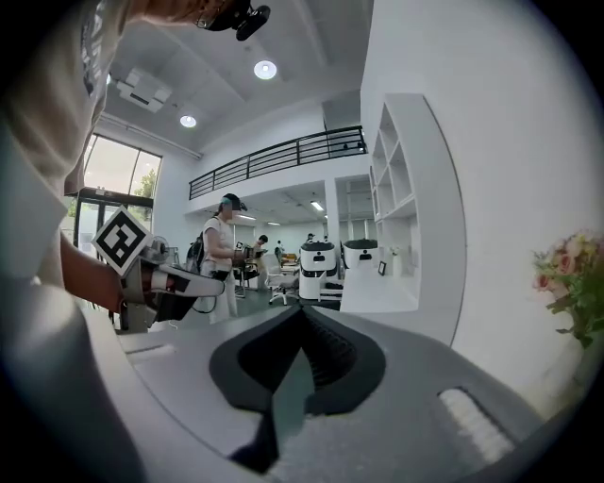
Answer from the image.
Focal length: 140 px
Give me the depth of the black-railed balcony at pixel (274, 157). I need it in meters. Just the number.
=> 3.3
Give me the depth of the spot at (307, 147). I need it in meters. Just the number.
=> 3.0
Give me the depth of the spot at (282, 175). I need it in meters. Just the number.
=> 3.1
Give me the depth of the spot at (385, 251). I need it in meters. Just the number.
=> 1.1
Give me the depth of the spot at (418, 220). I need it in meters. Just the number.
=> 0.5
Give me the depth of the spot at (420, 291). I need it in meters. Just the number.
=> 0.5
